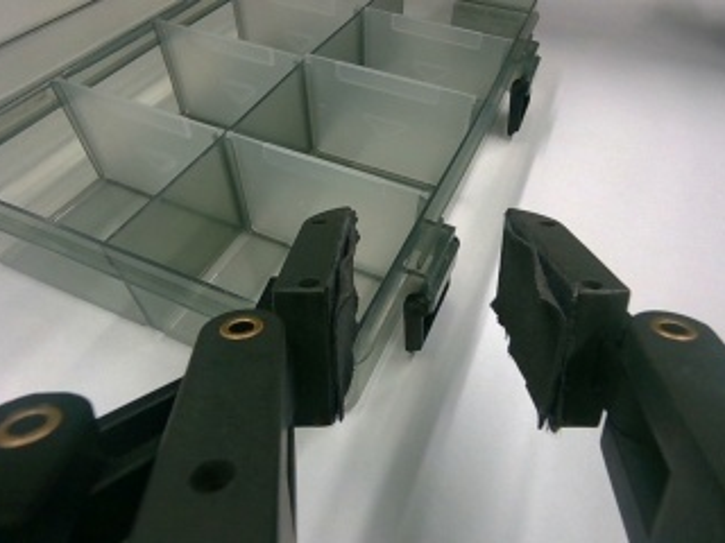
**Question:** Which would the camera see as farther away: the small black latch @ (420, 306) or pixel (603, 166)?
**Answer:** pixel (603, 166)

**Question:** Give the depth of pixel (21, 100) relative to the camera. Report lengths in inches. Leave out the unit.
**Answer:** 6.1

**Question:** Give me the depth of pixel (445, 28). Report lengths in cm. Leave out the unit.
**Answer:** 19.2

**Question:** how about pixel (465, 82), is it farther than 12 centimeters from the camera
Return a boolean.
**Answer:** True

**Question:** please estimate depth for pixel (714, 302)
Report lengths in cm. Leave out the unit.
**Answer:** 15.8

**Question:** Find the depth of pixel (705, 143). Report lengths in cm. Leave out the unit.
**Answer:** 21.7

